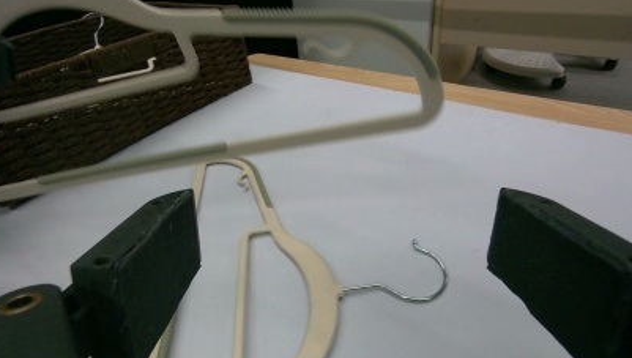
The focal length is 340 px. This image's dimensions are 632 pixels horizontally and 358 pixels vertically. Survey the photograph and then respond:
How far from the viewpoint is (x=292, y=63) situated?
65.4 cm

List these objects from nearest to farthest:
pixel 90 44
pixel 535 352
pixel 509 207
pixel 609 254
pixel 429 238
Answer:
1. pixel 609 254
2. pixel 509 207
3. pixel 535 352
4. pixel 429 238
5. pixel 90 44

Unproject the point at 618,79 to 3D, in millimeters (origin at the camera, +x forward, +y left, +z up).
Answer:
(1618, -1423, 467)

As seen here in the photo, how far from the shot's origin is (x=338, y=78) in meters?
0.579

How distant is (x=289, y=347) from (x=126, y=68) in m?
0.384

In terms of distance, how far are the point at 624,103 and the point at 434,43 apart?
33.53 inches

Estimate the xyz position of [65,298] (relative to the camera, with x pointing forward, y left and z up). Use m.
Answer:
(0.060, 0.045, -0.021)

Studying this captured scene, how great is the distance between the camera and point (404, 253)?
266 millimetres

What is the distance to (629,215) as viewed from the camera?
0.266 meters

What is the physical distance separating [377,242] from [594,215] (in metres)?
0.173

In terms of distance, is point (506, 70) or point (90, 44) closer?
point (90, 44)

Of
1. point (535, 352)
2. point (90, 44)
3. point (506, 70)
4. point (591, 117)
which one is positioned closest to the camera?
point (535, 352)

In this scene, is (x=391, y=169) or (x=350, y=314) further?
(x=391, y=169)

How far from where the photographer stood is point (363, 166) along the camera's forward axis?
1.178 ft

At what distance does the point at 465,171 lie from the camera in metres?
0.332

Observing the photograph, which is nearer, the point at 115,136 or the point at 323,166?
the point at 323,166

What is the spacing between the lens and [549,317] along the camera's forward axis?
0.254ft

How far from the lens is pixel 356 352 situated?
210mm

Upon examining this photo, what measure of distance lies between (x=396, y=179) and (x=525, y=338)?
6.66 inches

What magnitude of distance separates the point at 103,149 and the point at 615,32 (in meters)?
1.462

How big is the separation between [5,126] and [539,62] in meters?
1.959

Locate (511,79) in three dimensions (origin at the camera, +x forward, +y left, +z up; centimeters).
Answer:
(175.2, -99.9, 50.7)

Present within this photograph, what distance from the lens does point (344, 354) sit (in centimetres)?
21.1
